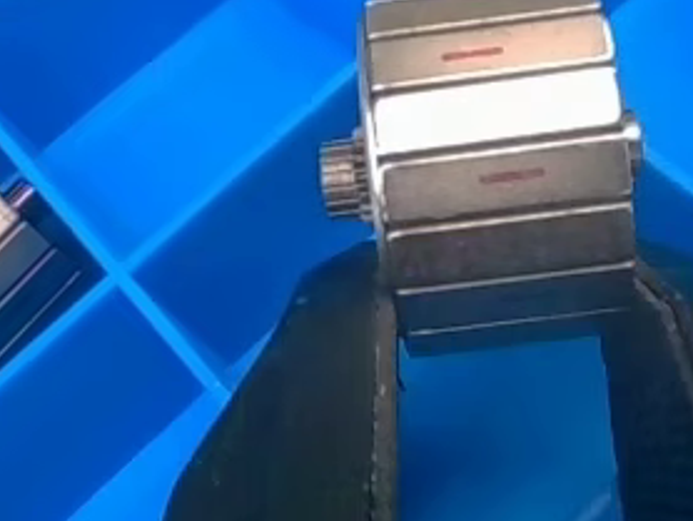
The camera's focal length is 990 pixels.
(1) Estimate, in the real 3D scene, the distance from the spot at (300,133) to the metal rollers located at (494,163). [centimeters] Number only.
Solution: 4.2
(2) Tell me the distance between the camera and the metal rollers located at (494,163). [centimeters] Number only.
Solution: 8.2
(3) Which has the larger distance to the camera, the spot at (300,133) or the spot at (380,367)?
Solution: spot at (300,133)
(4) In this image, which is closer: the spot at (272,36) or the spot at (512,173)?
Solution: spot at (512,173)
(5) The spot at (434,305) and the spot at (155,335): how much farther off is the second one? [centimeters] Number only.
Solution: 3.4
(6) Guess how far the spot at (621,233) is from the lens. [centimeters] Number only.
Solution: 8.3
(7) In the actual world, the spot at (512,173) is how far from the spot at (155,335)? [centimeters] Number only.
Solution: 5.7
(8) Distance from the spot at (434,305) to the spot at (272,36)? [centimeters] Number only.
Solution: 8.8
